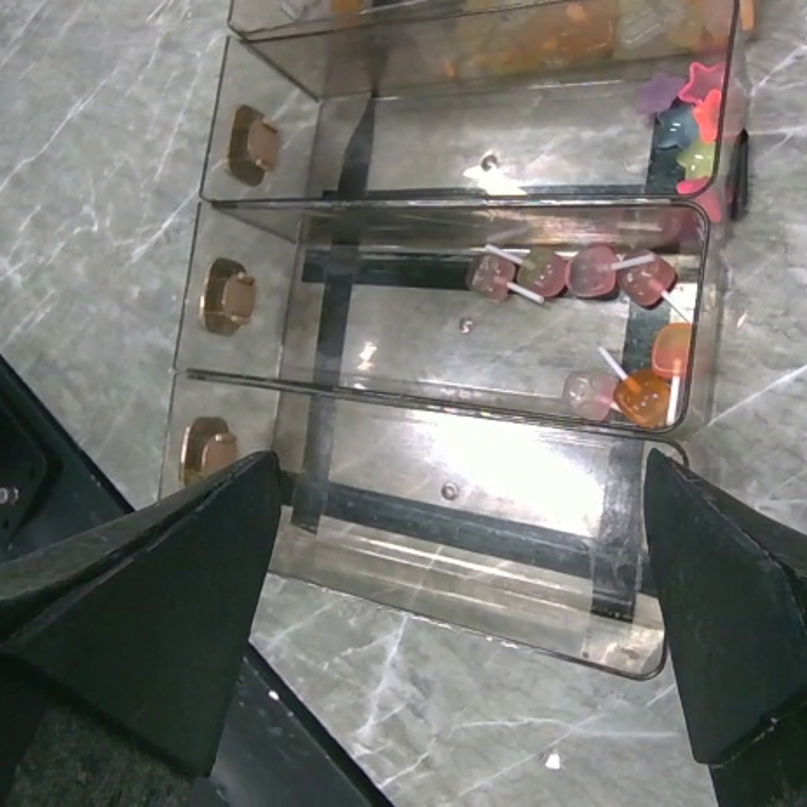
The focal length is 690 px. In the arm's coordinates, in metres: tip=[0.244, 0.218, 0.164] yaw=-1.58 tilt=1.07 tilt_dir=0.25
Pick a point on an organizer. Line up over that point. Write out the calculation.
Organizer: at (452, 497)
Going straight down, the gripper lands at: (632, 475)
Error right in the picture ~ -0.084 m
Error up in the picture ~ -0.010 m
Picture right, in the arm's axes = (cos(yaw), sin(yaw)) = (cos(-1.58), sin(-1.58)) = (-0.009, -1.000)
Picture up, in the arm's axes = (-sin(yaw), cos(yaw)) = (1.000, -0.009)
Move = error right * picture right + error up * picture up = -0.084 * (-0.009, -1.000) + (-0.010) * (1.000, -0.009) = (-0.009, 0.084) m
Target = tip + move = (0.244, 0.218) + (-0.009, 0.084) = (0.235, 0.302) m
Length of the move = sqrt((-0.009)**2 + 0.084**2) = 0.084 m
Lined up to begin with (within 0.02 m)? 0.084 >= 0.02, so no
